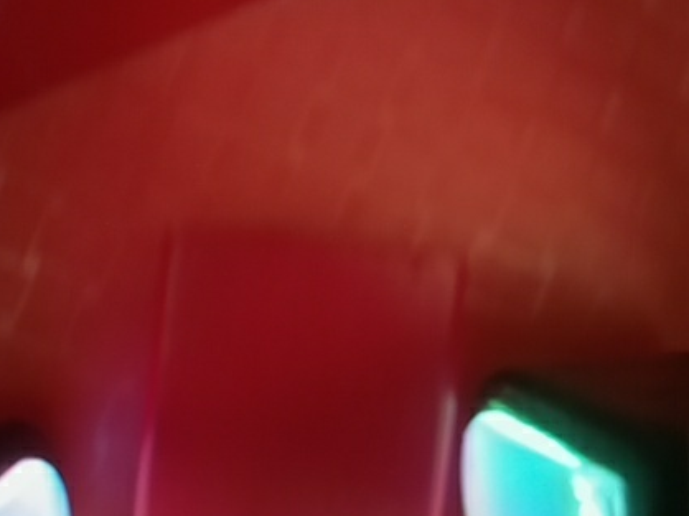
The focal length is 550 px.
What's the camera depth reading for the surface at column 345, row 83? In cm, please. 6.3cm
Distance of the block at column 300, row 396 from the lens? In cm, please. 6.2cm
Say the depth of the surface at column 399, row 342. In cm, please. 6.4cm
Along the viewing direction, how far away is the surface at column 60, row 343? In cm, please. 5.7cm
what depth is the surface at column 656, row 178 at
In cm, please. 6.8cm
